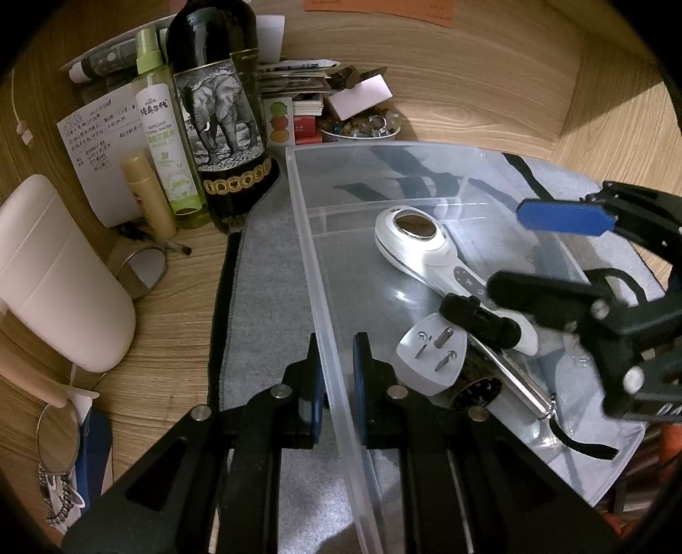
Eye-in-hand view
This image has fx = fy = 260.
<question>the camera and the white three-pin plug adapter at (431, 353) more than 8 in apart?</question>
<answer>no</answer>
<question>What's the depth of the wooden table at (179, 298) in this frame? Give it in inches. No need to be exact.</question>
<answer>~8 in</answer>
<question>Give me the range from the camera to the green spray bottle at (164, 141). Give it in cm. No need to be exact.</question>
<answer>~16 cm</answer>
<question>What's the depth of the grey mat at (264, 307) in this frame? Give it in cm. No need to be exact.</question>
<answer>~18 cm</answer>
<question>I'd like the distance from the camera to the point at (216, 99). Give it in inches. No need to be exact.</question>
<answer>~5 in</answer>
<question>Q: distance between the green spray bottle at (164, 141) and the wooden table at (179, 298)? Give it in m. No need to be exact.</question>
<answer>~0.14 m</answer>
